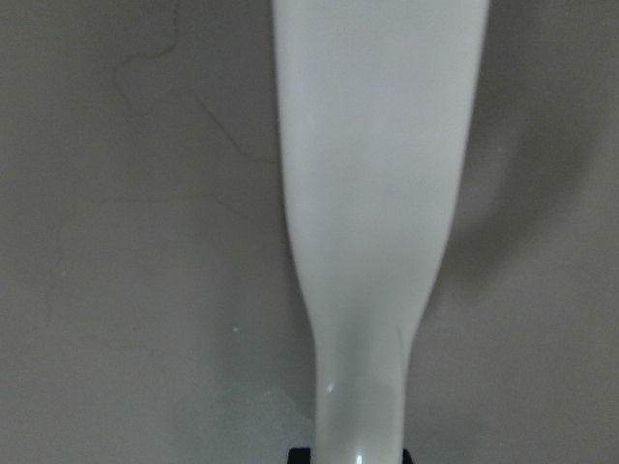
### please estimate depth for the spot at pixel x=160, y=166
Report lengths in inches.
Approximately 6.1 in.

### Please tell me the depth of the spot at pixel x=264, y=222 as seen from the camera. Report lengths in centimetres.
Approximately 16.1 cm.

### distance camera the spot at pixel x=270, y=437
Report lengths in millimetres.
Approximately 213 mm.

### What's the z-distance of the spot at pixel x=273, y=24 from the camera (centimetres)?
Approximately 13.1 cm.

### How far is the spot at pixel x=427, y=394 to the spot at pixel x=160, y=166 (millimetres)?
Approximately 143 mm.

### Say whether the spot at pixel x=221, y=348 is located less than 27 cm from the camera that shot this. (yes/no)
Yes.

